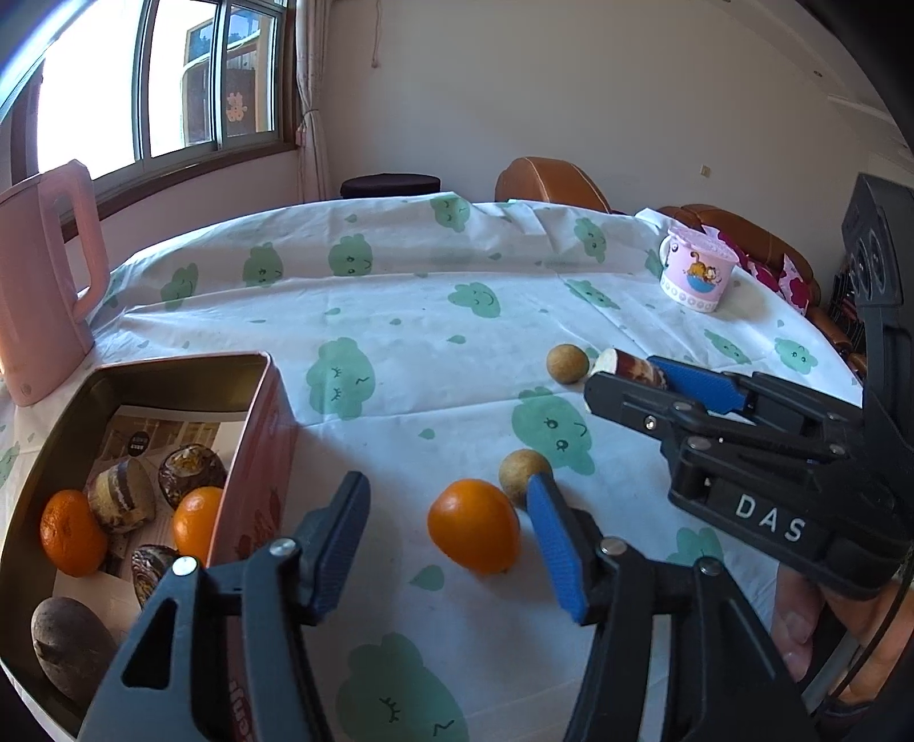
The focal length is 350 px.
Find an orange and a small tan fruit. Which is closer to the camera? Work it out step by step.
Orange: pixel (474, 524), depth ≈ 11.6 cm
Small tan fruit: pixel (566, 362), depth ≈ 21.1 cm
Compare the depths: 11.6 < 21.1
Answer: orange
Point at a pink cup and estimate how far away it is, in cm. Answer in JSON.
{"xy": [700, 263], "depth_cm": 30.6}
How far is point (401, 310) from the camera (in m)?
0.28
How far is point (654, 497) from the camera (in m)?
0.15
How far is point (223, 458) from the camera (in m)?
0.16
